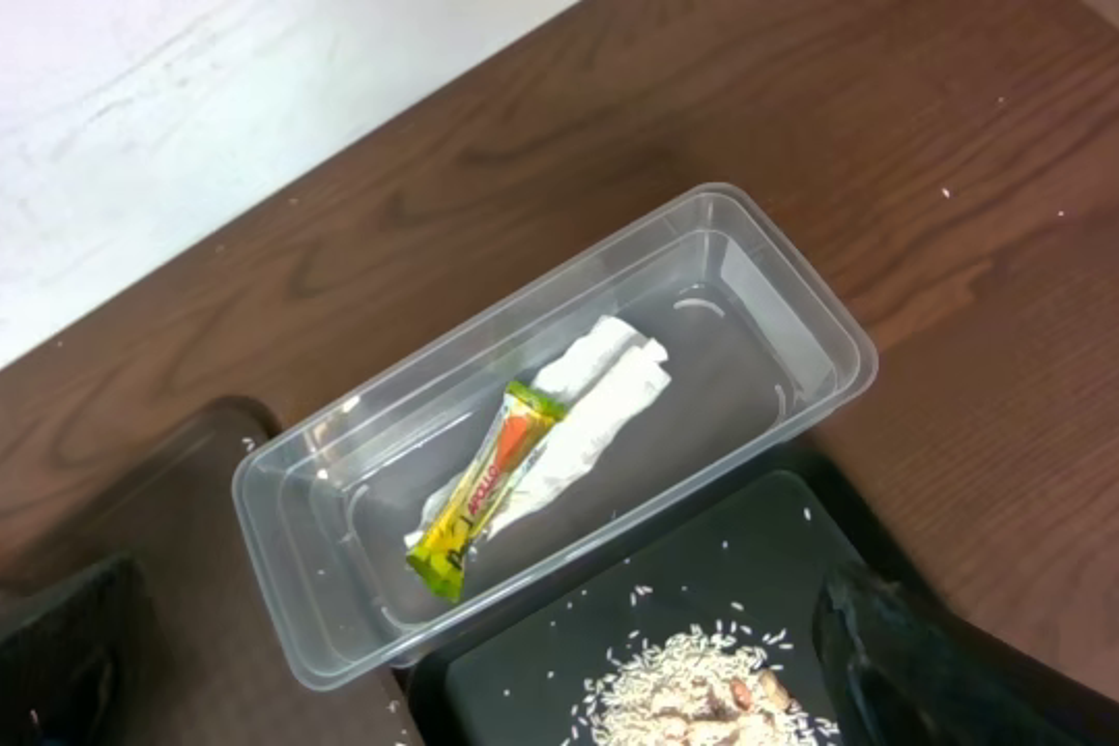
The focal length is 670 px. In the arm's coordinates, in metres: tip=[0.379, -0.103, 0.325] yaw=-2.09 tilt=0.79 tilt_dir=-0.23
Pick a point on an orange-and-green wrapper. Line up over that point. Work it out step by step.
Orange-and-green wrapper: at (529, 415)
Where the gripper would land: (629, 599)
Gap right in the picture ≈ -0.053 m
Gap up in the picture ≈ 0.110 m
Picture right, in the arm's axes = (cos(yaw), sin(yaw)) = (cos(-2.09), sin(-2.09)) = (-0.496, -0.868)
Picture up, in the arm's axes = (-sin(yaw), cos(yaw)) = (0.868, -0.496)
Move = gap right × picture right + gap up × picture up = -0.053 × (-0.496, -0.868) + 0.110 × (0.868, -0.496) = (0.122, -0.009) m
New position = tip + move = (0.379, -0.103) + (0.122, -0.009) = (0.501, -0.112) m
Distance to move = √(0.122² + (-0.009)²) = 0.122 m
Lined up to begin with (within 0.02 m)? 0.122 ≥ 0.02, so no
